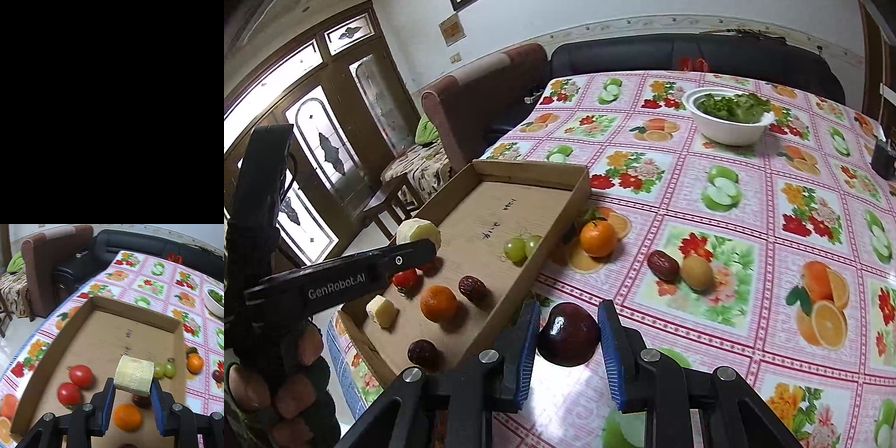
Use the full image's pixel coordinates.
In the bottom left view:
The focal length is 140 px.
Q: To pick up the pale yellow peeled fruit chunk at <134, 377>, how wide is it across? Reply in plain English.
A: roughly 3.1cm
Q: Looking at this photo, is the pale yellow peeled fruit chunk at <134, 377> or the cardboard tray at <138, 312> farther from where the picture was taken? Reply in plain English.
A: Farther: the cardboard tray
